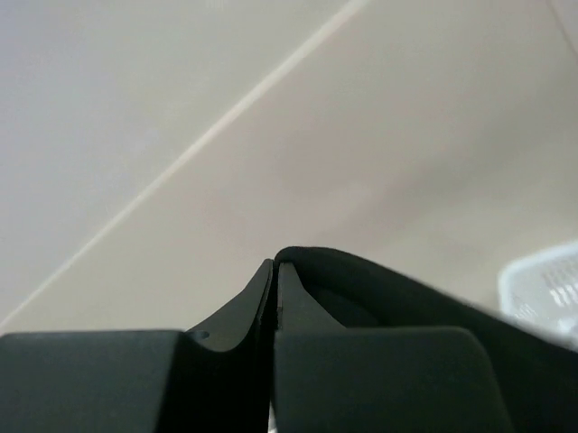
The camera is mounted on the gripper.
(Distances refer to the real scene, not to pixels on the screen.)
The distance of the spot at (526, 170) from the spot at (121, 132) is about 24.7 inches.
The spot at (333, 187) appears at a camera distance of 22.3 inches.
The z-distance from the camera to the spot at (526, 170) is 20.8 inches.
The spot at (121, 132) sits 22.1 inches from the camera.
